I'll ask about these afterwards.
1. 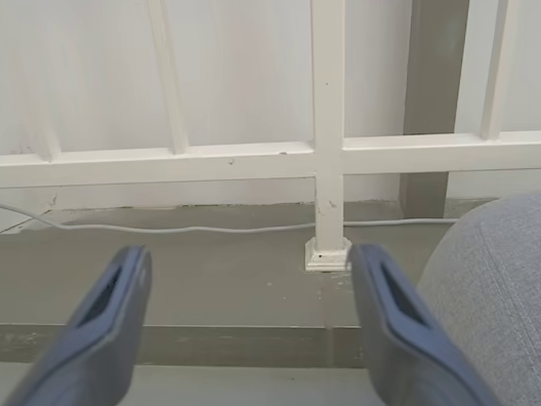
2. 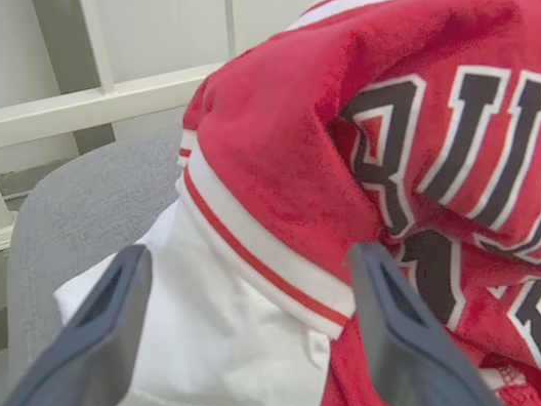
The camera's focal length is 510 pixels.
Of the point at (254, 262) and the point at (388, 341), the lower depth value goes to the point at (388, 341).
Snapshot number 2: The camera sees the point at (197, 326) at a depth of fifteen centimetres.
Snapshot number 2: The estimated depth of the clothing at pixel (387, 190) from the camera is fourteen centimetres.
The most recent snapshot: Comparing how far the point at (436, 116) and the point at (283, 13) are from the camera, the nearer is the point at (436, 116).
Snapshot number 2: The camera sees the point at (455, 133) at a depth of thirteen centimetres.
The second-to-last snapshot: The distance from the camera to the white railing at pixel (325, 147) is sixty-five centimetres.
